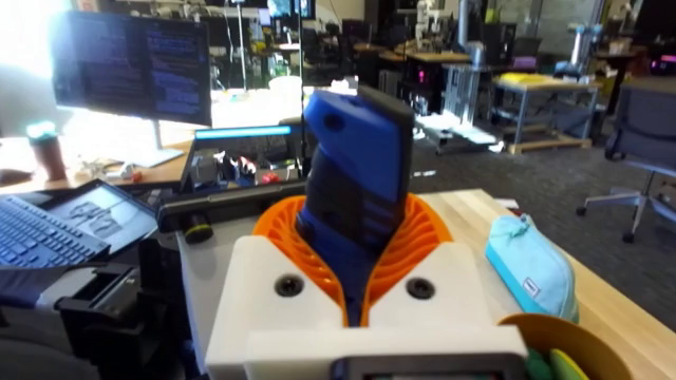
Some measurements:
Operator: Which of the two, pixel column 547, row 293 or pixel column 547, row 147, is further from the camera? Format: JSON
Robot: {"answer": "pixel column 547, row 147"}
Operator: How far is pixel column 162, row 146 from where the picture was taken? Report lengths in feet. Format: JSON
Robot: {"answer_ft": 4.9}
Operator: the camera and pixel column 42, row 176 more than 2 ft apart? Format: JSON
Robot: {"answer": true}
